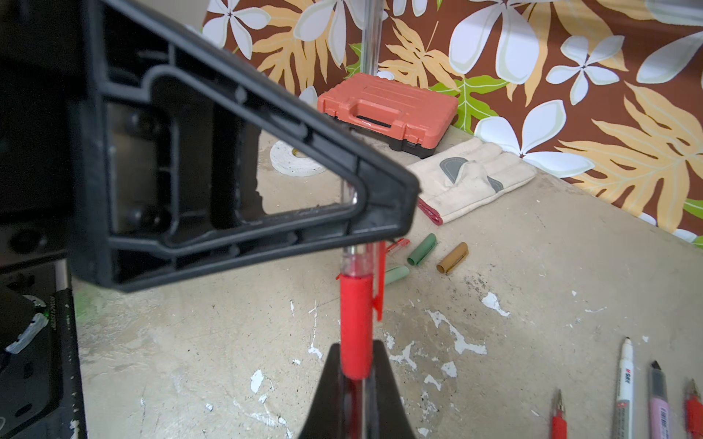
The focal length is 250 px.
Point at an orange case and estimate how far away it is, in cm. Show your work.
Location: (408, 113)
Edge pixels: (323, 93), (445, 129)
Span in pixels = sqrt((445 - 323)^2 + (129 - 93)^2) = 127 px
Real span ≈ 26.1 cm
Depth = focal length * real span / span in pixels = 250 * 26.1 / 127 = 51.4 cm
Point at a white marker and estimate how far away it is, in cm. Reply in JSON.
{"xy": [623, 400], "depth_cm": 22.9}
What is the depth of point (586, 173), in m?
0.463
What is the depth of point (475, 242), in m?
0.355
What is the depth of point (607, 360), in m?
0.259
